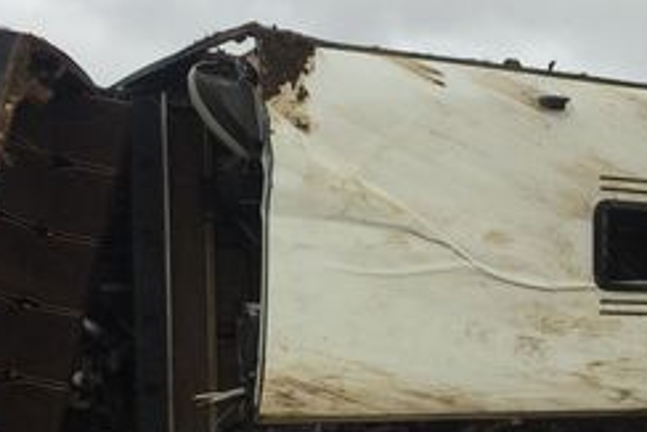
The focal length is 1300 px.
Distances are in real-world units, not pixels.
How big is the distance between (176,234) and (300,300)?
99 centimetres

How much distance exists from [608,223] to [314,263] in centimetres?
182

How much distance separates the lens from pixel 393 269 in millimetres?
6591

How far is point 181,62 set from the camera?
694 centimetres

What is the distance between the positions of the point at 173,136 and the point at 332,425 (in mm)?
1743

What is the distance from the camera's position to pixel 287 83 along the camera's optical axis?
6.38m

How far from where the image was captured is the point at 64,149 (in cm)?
662

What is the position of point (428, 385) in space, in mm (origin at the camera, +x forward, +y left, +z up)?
(6668, -537, -868)

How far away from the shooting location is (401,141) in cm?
664

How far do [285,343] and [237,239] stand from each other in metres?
1.10

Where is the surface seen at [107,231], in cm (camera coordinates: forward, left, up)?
(691, 110, -8)

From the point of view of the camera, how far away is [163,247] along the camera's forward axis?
6925mm

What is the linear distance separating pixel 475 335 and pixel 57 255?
213cm

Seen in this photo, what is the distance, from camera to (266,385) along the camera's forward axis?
6.26m

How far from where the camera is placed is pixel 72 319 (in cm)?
648

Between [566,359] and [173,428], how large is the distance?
209 cm

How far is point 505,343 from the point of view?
6838 millimetres

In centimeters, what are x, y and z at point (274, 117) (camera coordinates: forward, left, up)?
(633, 23, 47)
